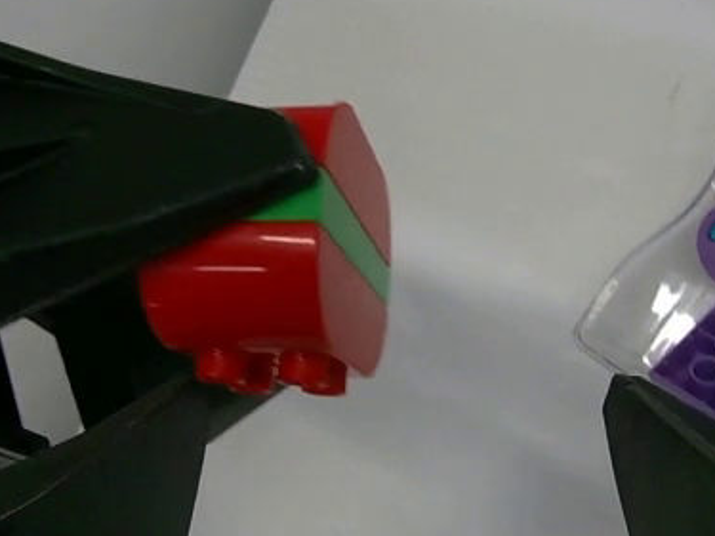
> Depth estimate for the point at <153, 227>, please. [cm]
Roughly 11.9 centimetres.
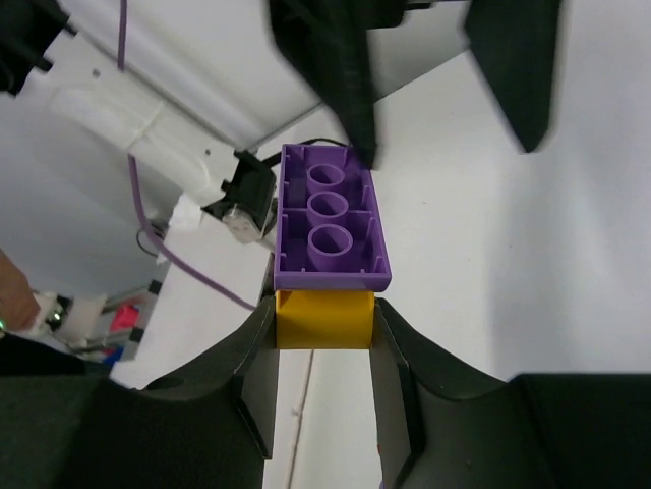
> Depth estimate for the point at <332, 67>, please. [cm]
Roughly 13.3 centimetres.
